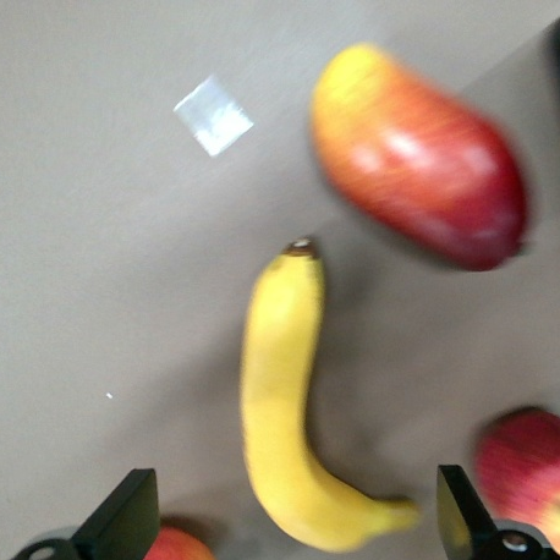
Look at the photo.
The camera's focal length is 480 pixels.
The gap from the gripper tips to the long curved yellow banana at (284,404) is around 7.2 centimeters.
